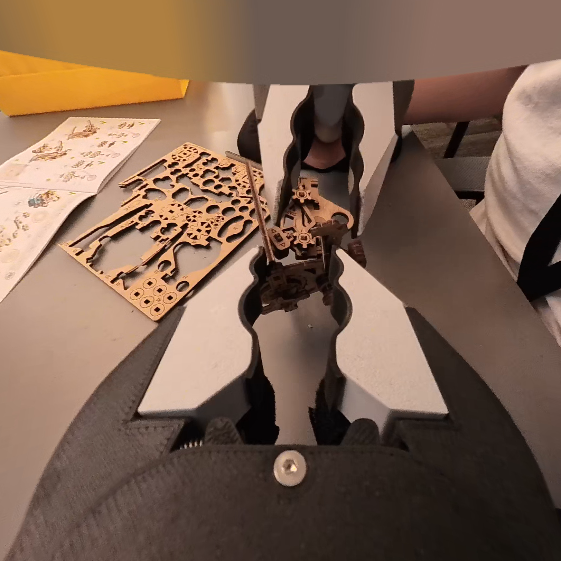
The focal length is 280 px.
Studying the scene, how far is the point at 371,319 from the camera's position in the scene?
86 mm

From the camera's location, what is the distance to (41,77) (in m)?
0.390

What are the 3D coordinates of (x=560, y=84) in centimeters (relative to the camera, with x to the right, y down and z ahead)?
(16.8, -11.7, 15.2)

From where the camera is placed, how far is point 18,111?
431 mm

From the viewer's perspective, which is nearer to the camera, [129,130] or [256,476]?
[256,476]

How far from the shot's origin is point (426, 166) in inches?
11.02

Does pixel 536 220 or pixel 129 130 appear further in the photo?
pixel 129 130

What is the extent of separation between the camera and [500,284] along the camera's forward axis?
0.644 feet

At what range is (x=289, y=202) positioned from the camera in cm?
16.2

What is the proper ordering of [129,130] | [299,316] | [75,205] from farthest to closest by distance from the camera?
[129,130], [75,205], [299,316]

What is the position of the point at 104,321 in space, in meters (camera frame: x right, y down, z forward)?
(-0.130, 0.030, 0.219)

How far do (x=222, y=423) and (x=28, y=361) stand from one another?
0.219 meters

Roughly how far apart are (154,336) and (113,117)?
0.453m

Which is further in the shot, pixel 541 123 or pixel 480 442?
pixel 541 123

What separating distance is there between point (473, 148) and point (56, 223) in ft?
5.680

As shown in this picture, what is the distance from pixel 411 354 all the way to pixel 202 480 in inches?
2.25

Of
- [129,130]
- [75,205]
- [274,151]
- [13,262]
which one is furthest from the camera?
[129,130]

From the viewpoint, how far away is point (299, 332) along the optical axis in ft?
0.641

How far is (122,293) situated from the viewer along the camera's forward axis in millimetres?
224

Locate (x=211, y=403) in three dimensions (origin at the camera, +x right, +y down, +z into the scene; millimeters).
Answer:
(-16, 29, 67)

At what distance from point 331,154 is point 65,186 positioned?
288 millimetres

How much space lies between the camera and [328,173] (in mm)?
292

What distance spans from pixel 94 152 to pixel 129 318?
257 millimetres
